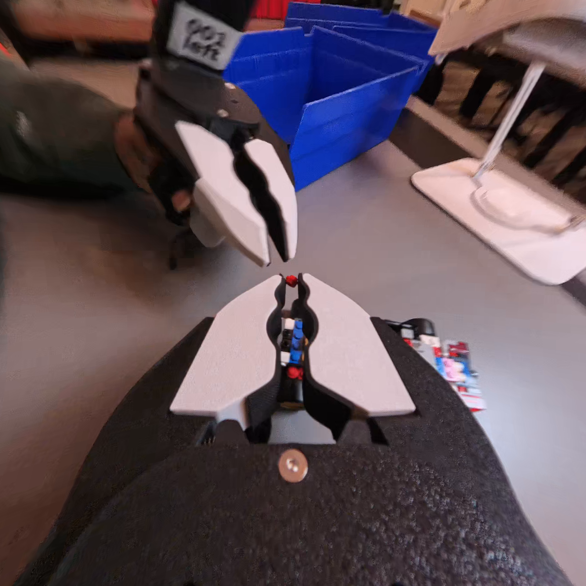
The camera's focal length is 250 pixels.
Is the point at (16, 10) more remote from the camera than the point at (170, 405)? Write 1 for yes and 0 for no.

1

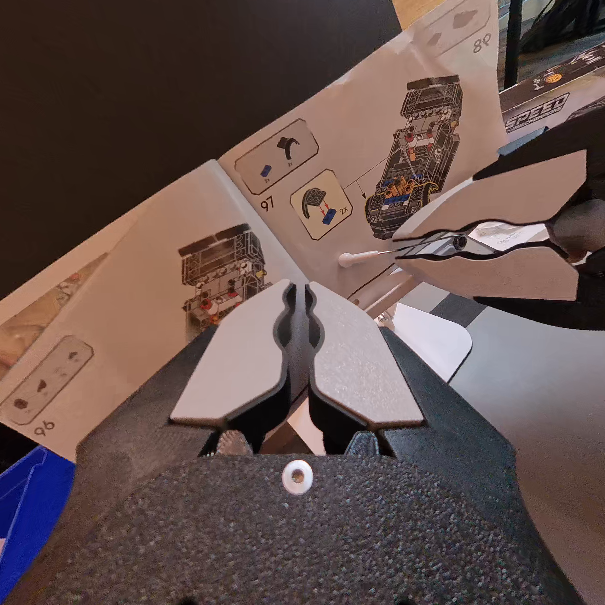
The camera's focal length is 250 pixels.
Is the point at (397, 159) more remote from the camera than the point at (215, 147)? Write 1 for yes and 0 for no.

1

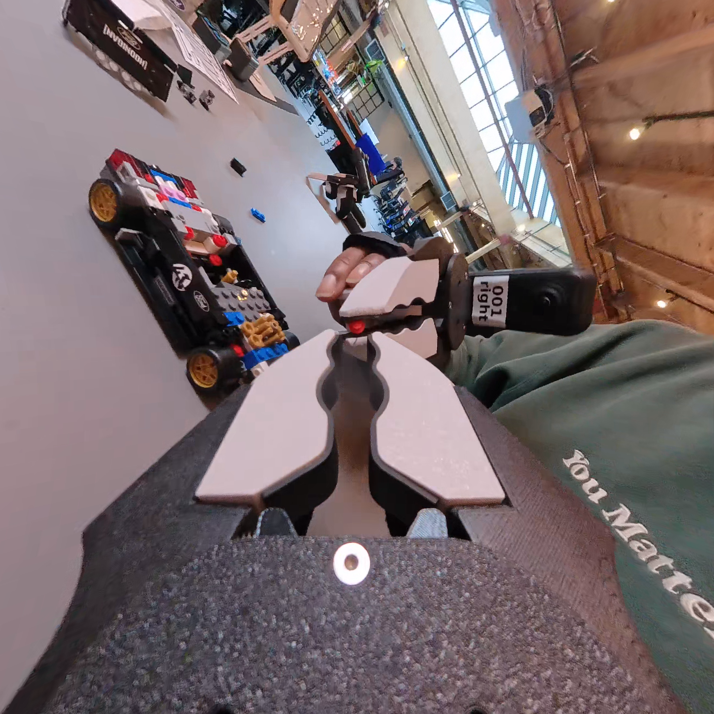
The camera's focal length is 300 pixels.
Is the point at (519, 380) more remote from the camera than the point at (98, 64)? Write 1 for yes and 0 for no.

1

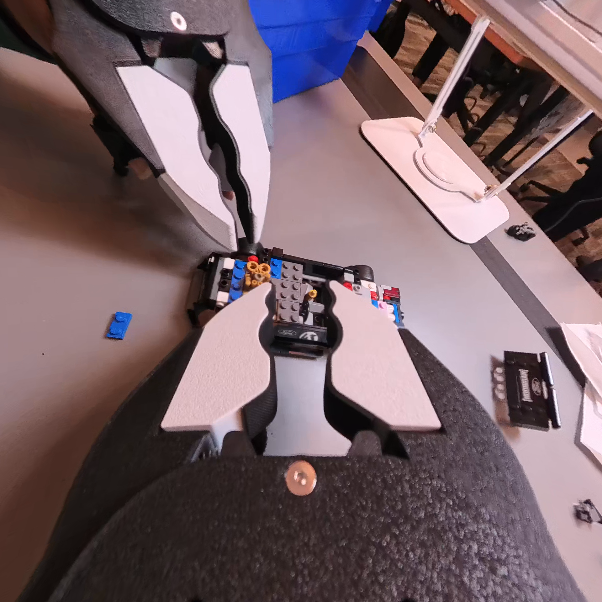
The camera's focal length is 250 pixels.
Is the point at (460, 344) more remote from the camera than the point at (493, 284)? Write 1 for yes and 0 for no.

0

